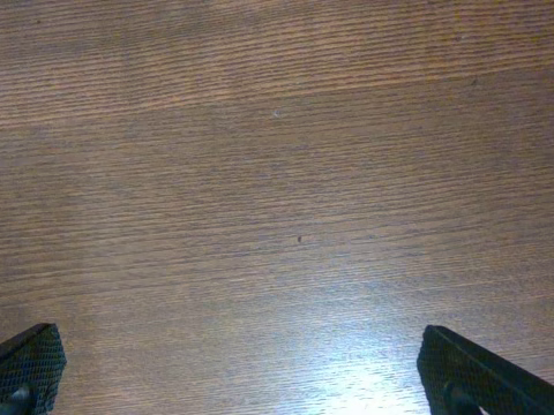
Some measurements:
What distance separates the surface at (540,337) from the surface at (154,212)?
about 26 cm
Depth estimate for the surface at (540,337), please.
about 26 cm
what depth is the surface at (154,212) at
about 22 cm
which is deeper the surface at (511,376) or the surface at (246,127)
the surface at (246,127)
Range to the surface at (252,93)?
about 22 cm
Please report the distance between the lens and the surface at (518,70).
about 24 cm
